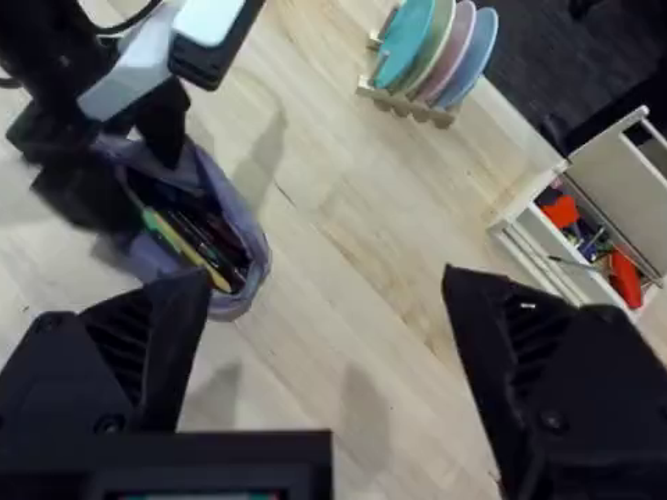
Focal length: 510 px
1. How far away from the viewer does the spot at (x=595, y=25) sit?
201.2 cm.
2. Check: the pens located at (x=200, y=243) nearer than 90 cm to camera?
Yes.
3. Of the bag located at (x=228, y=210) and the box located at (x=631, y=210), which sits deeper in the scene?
The box.
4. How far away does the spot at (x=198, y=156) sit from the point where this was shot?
45.9 cm.
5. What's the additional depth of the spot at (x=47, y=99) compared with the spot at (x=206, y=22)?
5.9 cm.
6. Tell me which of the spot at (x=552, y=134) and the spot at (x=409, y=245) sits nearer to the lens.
The spot at (x=409, y=245).
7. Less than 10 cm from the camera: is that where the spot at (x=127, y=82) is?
No.
